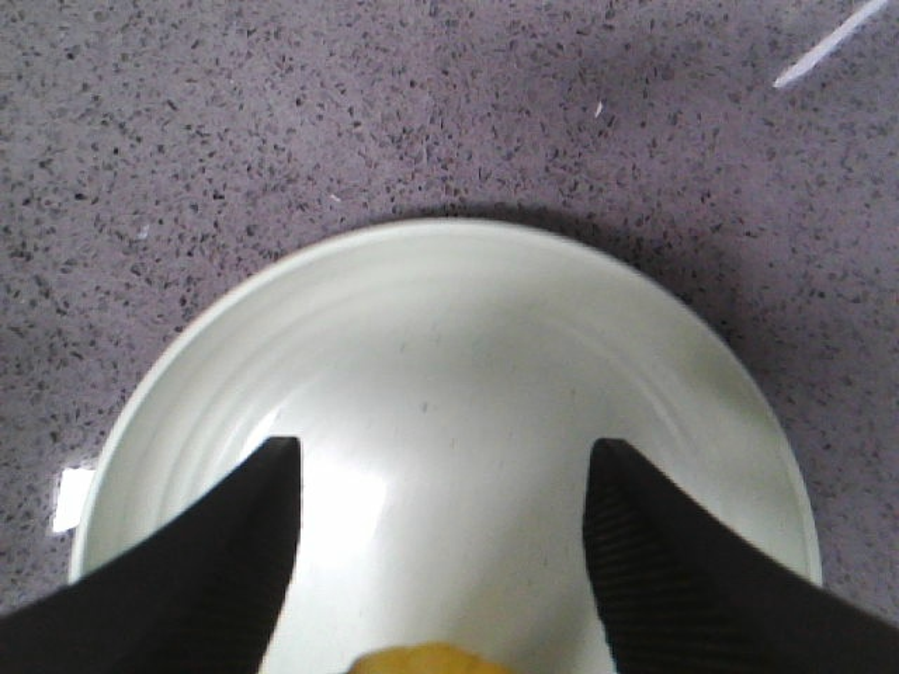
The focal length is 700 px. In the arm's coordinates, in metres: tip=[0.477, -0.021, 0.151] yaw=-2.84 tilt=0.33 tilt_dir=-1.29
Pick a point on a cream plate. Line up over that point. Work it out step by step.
Cream plate: at (447, 364)
Where the gripper would land: (442, 406)
Error right in the picture ≈ 0.001 m
Error up in the picture ≈ 0.012 m
Picture right, in the arm's axes = (cos(yaw), sin(yaw)) = (cos(-2.84), sin(-2.84)) = (-0.955, -0.297)
Picture up, in the arm's axes = (-sin(yaw), cos(yaw)) = (0.297, -0.955)
Move = error right * picture right + error up * picture up = 0.001 * (-0.955, -0.297) + 0.012 * (0.297, -0.955) = (0.003, -0.012) m
New position = tip + move = (0.477, -0.021) + (0.003, -0.012) = (0.480, -0.033) m
Length of the move = sqrt(0.003^2 + (-0.012)^2) = 0.012 m
Already lined up (within 0.02 m)? 0.012 < 0.02, so yes
